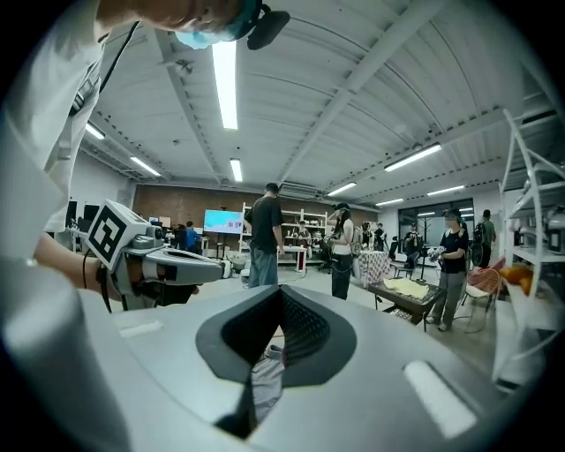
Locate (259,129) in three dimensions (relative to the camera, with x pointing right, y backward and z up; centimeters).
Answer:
(-41.2, -206.7, 160.3)

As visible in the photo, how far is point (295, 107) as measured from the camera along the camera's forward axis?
157.5 centimetres

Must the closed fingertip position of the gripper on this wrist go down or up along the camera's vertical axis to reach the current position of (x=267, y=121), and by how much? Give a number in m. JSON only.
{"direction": "up", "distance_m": 1.667}

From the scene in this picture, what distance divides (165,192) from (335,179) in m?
5.962

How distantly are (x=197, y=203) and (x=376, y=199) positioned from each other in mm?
6798

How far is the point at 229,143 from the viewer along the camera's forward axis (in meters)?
2.456

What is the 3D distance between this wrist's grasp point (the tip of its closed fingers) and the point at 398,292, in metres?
1.426

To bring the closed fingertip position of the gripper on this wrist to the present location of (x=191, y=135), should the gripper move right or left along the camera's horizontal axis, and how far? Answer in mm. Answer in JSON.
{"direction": "left", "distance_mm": 1600}

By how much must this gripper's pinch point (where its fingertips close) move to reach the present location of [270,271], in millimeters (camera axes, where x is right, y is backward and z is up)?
(-144, -1403, -550)

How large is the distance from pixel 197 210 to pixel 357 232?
4.772 meters

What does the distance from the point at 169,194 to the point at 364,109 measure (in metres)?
5.919

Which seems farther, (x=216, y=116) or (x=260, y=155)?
(x=260, y=155)

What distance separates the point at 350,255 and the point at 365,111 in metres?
2.109

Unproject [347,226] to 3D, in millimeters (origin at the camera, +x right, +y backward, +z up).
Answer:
(877, -1727, -84)

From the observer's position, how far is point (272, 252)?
1.546 metres

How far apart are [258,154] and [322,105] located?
181.7 cm

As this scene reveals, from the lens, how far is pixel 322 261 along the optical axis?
4.518 metres

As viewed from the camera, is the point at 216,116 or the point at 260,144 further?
the point at 260,144

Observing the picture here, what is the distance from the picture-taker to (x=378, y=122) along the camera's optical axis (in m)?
1.557

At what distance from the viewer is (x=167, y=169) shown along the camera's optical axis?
3362 mm

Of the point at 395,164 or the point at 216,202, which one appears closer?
the point at 395,164

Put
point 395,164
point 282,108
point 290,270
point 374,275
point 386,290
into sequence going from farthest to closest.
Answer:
point 290,270 → point 374,275 → point 395,164 → point 282,108 → point 386,290

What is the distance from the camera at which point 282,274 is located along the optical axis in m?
3.456

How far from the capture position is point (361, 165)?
114.95 inches

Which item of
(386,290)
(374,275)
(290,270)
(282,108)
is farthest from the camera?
(290,270)

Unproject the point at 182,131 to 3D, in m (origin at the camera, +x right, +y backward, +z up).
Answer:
(-1.919, -1.884, 1.696)

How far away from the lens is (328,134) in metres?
2.089
